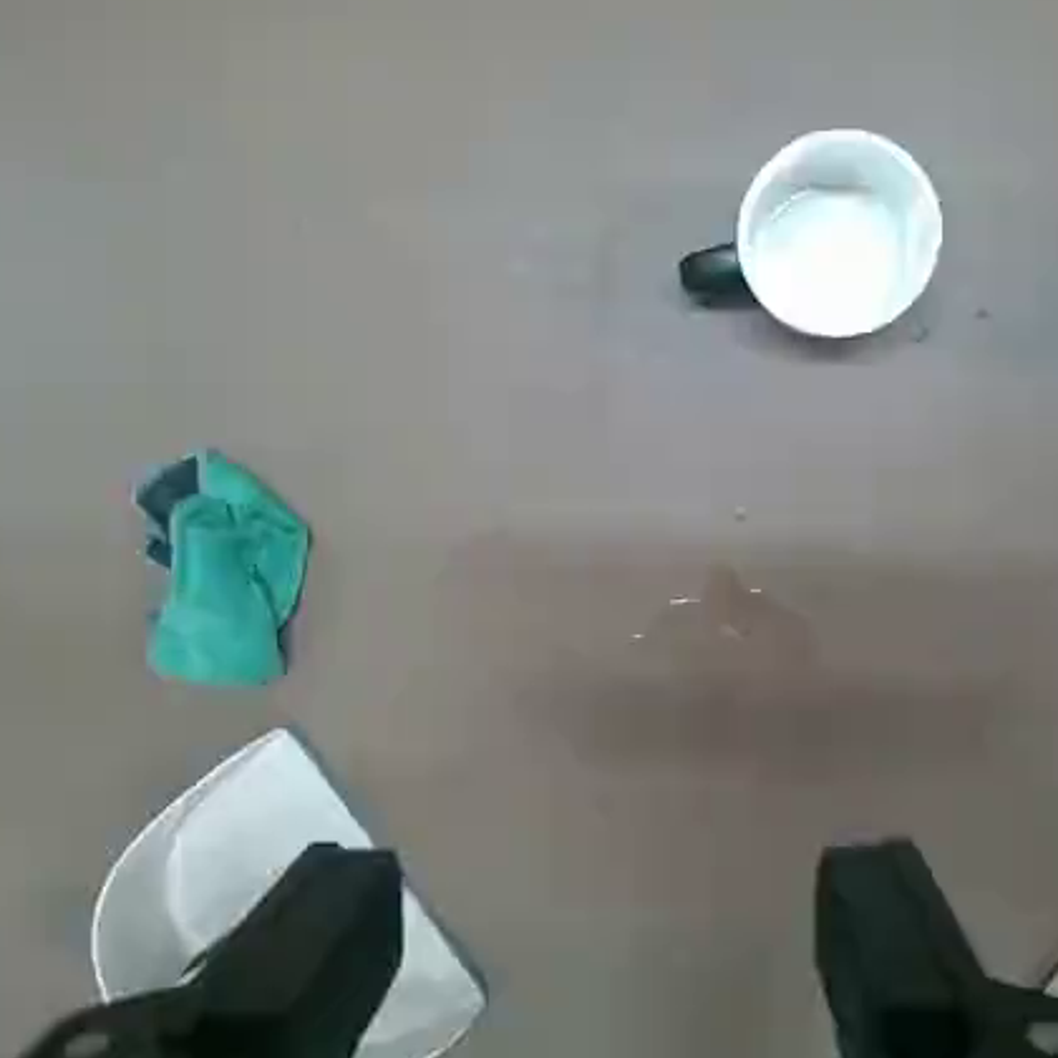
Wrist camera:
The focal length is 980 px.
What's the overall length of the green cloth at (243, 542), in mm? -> I'd put the green cloth at (243, 542) at 125 mm.
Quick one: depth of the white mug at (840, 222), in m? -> The camera is 0.521 m from the white mug at (840, 222).
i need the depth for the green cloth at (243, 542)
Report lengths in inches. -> 21.9 in or so.
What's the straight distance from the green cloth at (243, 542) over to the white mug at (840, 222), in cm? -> Around 37.9 cm.
